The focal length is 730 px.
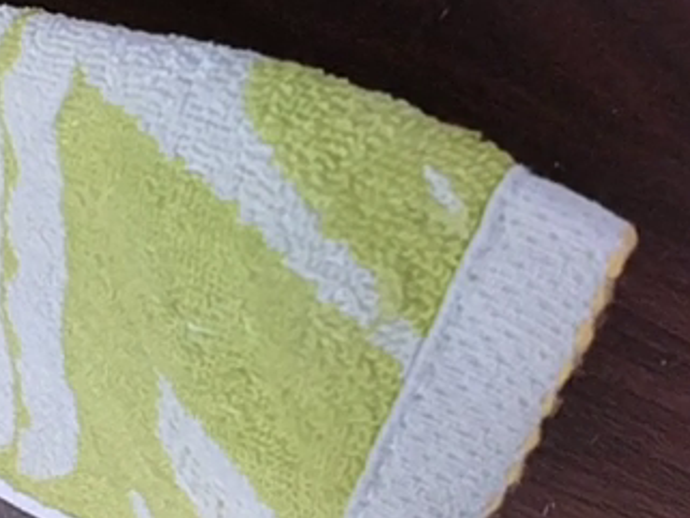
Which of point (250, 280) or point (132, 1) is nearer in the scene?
point (250, 280)

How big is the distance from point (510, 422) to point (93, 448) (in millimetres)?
125

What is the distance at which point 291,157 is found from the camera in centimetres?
10.4

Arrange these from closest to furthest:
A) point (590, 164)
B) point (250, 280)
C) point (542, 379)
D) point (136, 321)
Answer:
point (542, 379) < point (250, 280) < point (136, 321) < point (590, 164)

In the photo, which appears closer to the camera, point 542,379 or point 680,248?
point 542,379

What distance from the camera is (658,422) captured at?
0.568 ft

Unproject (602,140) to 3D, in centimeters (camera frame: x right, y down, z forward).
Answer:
(6.0, -2.7, 16.1)

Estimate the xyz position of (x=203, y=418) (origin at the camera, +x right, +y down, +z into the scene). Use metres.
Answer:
(-0.028, 0.031, 0.138)

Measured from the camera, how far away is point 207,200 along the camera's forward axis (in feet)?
0.383

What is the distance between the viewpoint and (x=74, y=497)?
0.181m

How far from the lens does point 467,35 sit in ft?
0.524

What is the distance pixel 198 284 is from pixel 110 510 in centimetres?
8.8

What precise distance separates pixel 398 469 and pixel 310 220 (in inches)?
1.53

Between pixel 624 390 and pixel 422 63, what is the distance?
9.5 cm

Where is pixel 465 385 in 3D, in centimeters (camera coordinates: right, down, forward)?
(1.3, 1.4, 7.9)

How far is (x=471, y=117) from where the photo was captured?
16.3 centimetres

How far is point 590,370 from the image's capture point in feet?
0.564

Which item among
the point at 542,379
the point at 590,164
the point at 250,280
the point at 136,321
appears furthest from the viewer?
the point at 590,164

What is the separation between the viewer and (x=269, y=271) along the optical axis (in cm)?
11.1

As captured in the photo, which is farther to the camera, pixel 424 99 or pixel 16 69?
pixel 424 99

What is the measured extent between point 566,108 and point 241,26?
0.256 ft

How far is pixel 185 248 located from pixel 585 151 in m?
0.095

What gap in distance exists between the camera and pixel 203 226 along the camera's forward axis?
0.119m
